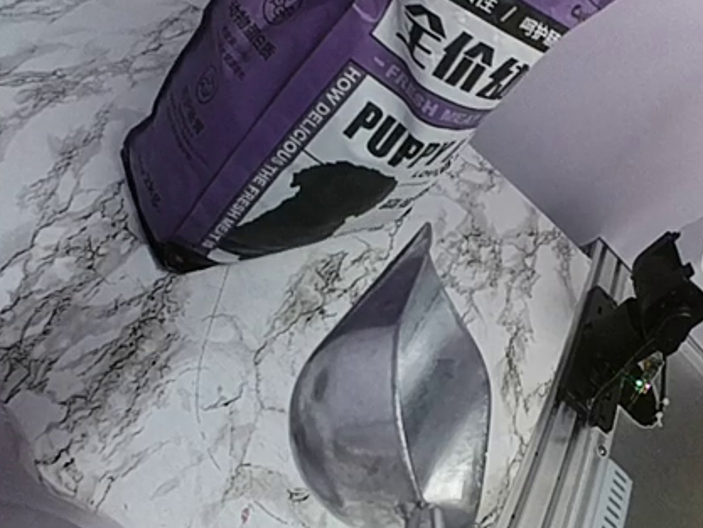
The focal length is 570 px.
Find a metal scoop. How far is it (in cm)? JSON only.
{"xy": [391, 398], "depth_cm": 10.8}
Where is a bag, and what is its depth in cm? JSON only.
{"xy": [386, 2], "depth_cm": 23.5}
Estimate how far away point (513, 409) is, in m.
0.458
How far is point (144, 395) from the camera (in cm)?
29.2
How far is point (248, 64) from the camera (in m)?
0.268
